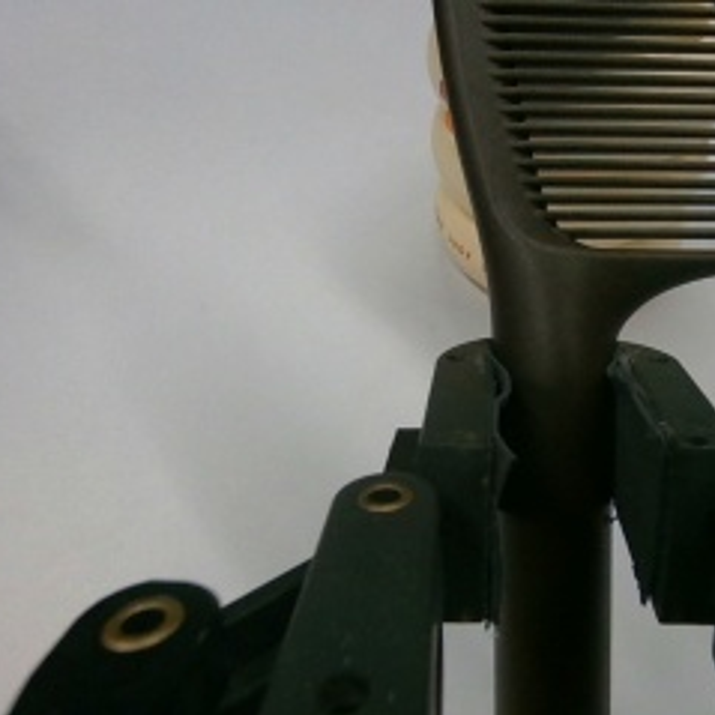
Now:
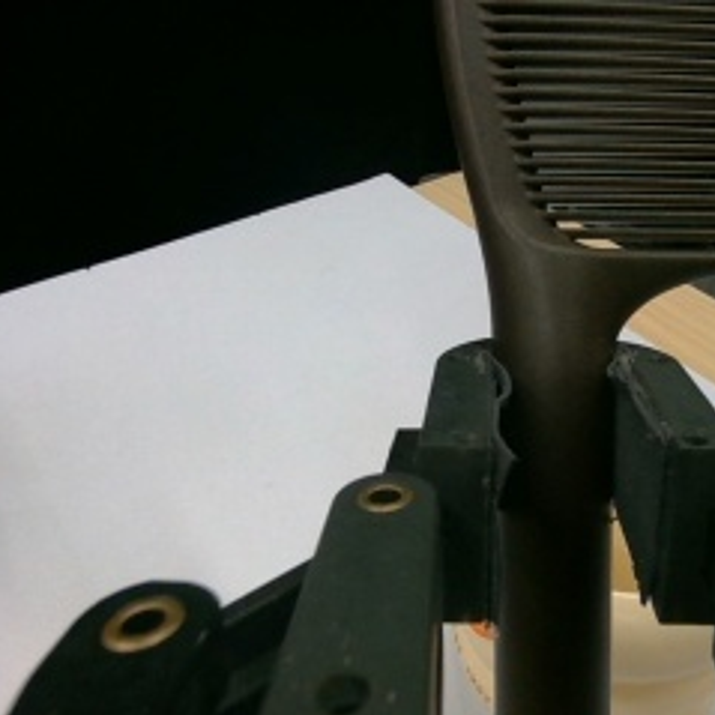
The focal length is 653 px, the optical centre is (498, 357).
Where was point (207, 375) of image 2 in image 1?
[181, 57]
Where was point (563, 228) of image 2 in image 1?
moved
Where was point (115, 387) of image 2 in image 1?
[87, 66]
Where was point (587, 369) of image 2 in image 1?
on the gripper
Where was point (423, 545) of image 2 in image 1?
on the gripper
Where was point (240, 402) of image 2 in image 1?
[217, 77]
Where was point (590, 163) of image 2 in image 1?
moved
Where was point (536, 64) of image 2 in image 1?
moved
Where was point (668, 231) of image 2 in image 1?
moved
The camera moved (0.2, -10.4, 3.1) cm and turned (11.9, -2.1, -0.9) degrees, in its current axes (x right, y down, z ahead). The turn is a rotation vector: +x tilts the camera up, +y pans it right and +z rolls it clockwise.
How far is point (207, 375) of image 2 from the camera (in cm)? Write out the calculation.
Same point in image 1: (181, 57)
Lens distortion: small
Without the rotation = (181, 57) rotated by (-11.9, 2.1, 0.9) degrees = (234, 208)
Shift in y = 208 - 375 = -167 px
Pixels from centre = 208 - 357 = -149 px
Depth = (focal length * move down - pixels from centre * move ahead) / shift = (653 * (-10.4) - (-149) * 3.1) / (-167) = (-6791.2 - (-461.9)) / (-167) = -6329.3 / (-167) = 37.9 cm
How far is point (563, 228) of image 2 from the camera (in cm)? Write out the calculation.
Same point in image 1: it moved, so can't triangulate
Estimated depth ~ 9.8 cm
